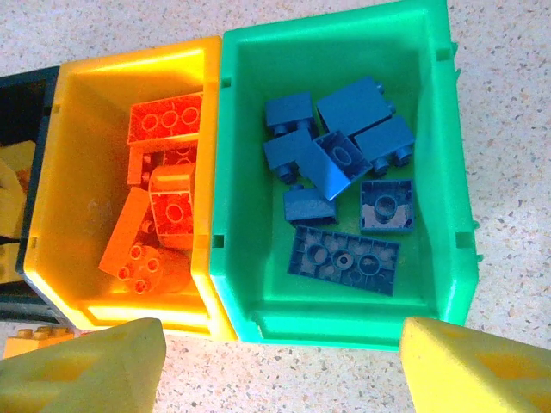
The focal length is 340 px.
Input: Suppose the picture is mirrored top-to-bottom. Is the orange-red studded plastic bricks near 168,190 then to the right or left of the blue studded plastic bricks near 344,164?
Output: left
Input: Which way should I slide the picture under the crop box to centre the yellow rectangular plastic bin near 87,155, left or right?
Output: right
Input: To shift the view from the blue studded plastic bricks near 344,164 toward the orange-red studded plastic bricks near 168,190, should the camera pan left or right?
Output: left
